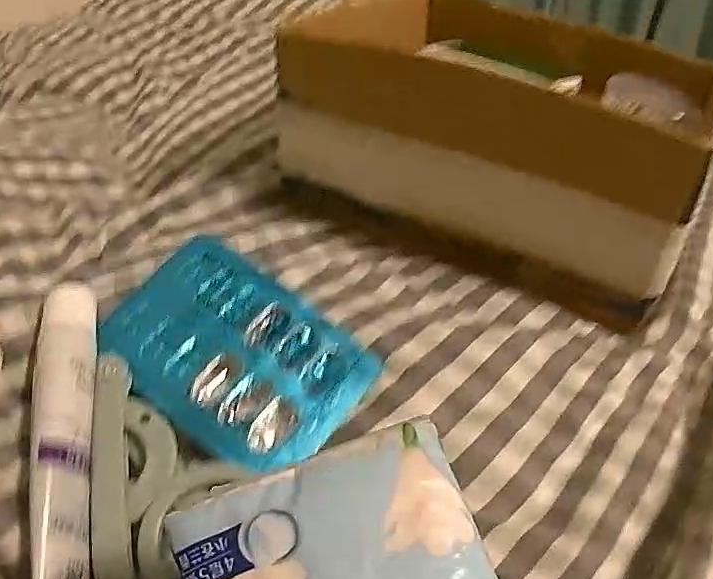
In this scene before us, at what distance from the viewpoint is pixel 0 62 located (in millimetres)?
504

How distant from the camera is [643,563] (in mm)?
177

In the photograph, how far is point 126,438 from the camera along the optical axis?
20.3 cm

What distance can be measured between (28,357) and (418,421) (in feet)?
0.658

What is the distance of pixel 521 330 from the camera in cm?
26.7

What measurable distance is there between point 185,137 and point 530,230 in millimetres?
258

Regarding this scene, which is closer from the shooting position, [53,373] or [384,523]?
[384,523]

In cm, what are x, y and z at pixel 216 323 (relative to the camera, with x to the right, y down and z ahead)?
(-5.2, 1.2, 22.8)

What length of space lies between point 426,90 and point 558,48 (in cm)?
18.4

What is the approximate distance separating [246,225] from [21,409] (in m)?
0.163

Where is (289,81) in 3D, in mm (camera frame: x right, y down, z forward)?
(-35, -111, 313)

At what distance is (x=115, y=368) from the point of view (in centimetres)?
21.6

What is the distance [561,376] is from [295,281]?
4.94 inches

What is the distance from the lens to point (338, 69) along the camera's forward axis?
0.293 m

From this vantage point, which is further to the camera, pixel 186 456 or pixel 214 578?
pixel 186 456

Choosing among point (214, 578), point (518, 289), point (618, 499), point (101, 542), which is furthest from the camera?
point (518, 289)

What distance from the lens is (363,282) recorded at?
0.288 meters

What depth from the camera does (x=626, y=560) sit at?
0.584 ft

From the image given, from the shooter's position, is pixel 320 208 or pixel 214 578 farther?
pixel 320 208

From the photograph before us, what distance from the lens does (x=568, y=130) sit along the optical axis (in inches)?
9.92

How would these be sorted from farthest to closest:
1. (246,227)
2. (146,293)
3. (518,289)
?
(246,227) → (518,289) → (146,293)

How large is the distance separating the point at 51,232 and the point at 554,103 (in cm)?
23.8

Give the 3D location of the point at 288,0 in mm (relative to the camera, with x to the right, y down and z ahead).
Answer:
(-89, -387, 749)
